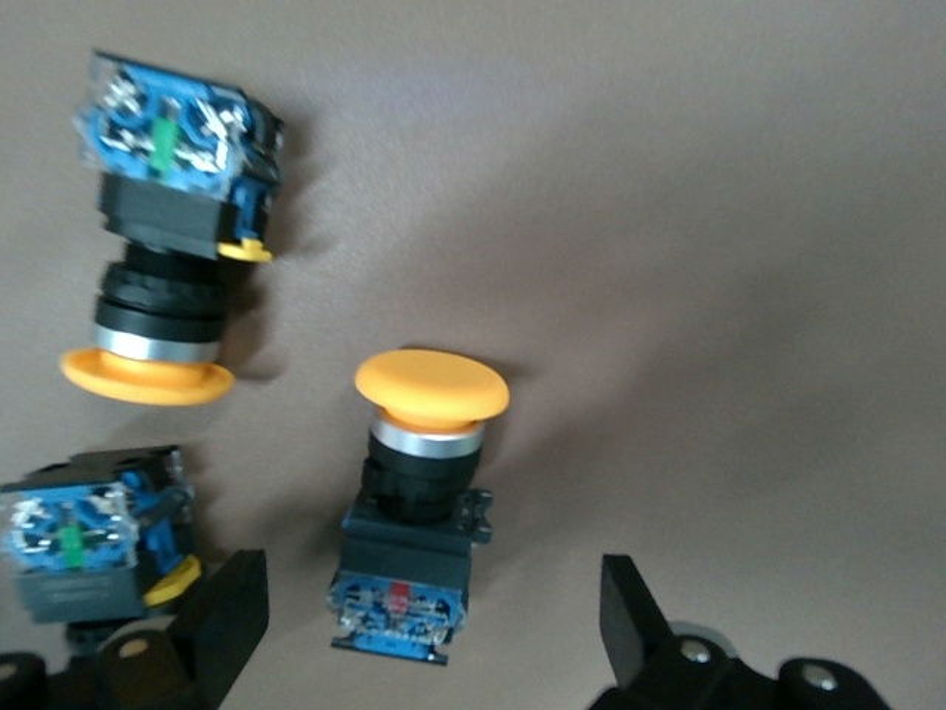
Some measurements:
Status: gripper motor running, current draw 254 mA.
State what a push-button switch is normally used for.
Controlling an electrical circuit
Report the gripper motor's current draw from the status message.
The gripper motor's current draw is 254 mA.
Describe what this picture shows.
Push-button switches with yellow-orange caps and blue contact blocks lie on a plain greyish surface, with black gripper fingers at the bottom edge.
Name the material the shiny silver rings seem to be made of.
Metal
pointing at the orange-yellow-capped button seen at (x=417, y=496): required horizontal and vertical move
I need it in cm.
left: 0.4 cm; up: 2.7 cm
